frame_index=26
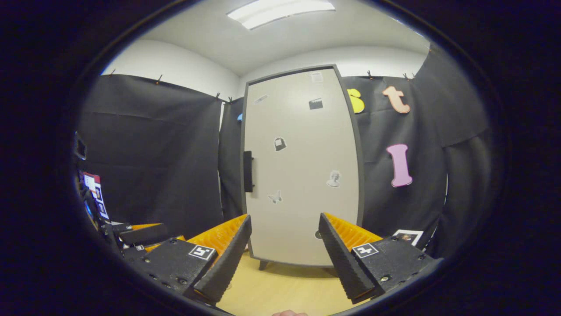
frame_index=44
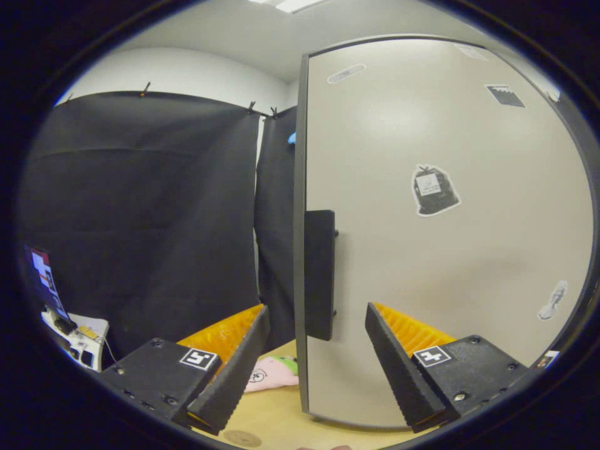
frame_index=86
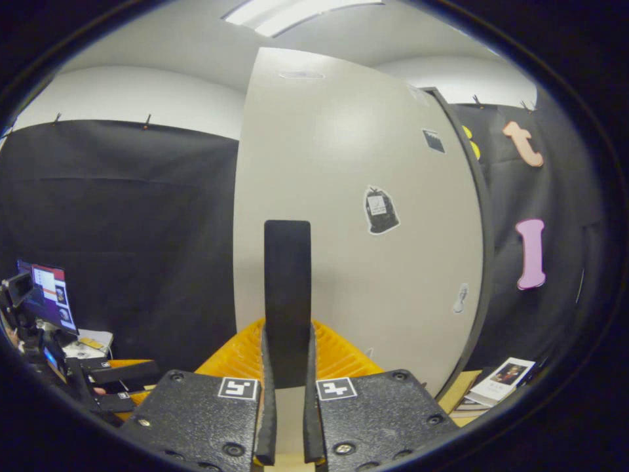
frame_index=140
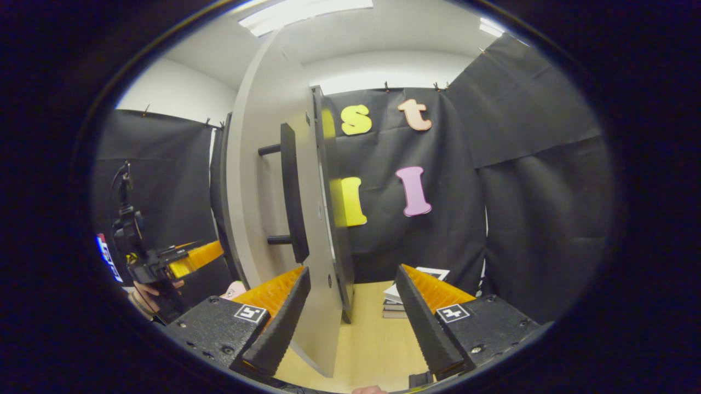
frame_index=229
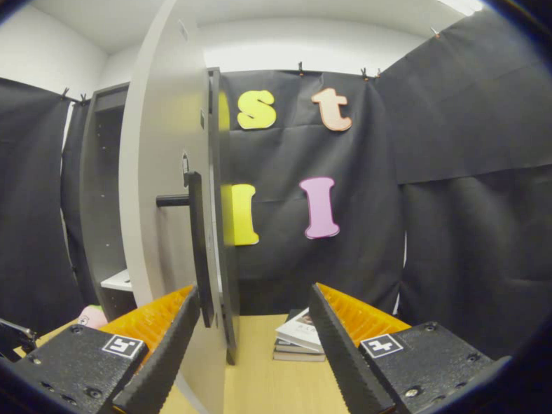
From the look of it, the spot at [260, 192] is 101 centimetres from the camera.
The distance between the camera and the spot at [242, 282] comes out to 99 centimetres.
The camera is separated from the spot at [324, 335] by 11 centimetres.
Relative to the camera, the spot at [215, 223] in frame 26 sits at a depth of 104 centimetres.
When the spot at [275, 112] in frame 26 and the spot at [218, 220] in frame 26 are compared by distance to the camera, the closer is the spot at [275, 112] in frame 26.
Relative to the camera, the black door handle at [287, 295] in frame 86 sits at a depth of 12 centimetres.
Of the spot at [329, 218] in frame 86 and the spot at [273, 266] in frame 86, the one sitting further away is the spot at [329, 218] in frame 86.
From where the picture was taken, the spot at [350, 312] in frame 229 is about 11 centimetres away.
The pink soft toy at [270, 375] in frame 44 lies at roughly 44 centimetres from the camera.
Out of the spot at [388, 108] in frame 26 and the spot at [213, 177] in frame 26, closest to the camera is the spot at [388, 108] in frame 26.
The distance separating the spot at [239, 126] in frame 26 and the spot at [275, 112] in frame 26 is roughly 85 centimetres.
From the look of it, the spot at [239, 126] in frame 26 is 119 centimetres from the camera.
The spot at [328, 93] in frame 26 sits 38 centimetres from the camera.
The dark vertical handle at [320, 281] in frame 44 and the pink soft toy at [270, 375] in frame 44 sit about 53 centimetres from each other.
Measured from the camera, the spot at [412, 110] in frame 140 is 105 centimetres away.
